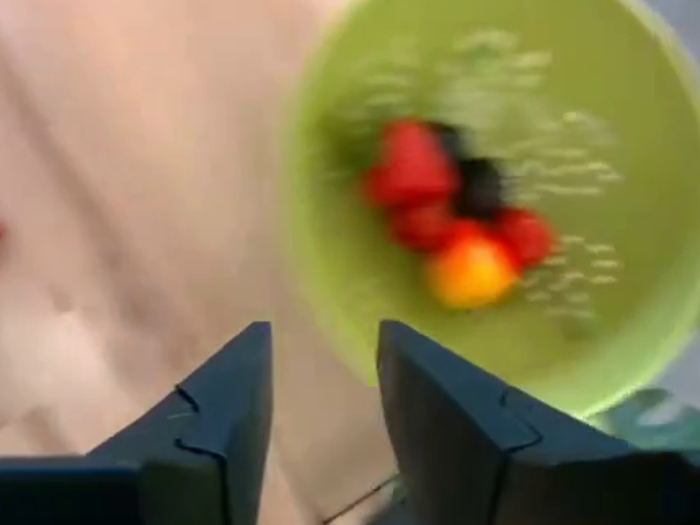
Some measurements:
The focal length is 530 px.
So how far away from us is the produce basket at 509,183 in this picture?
24 centimeters
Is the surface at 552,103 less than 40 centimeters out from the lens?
yes
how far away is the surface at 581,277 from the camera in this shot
22 centimeters
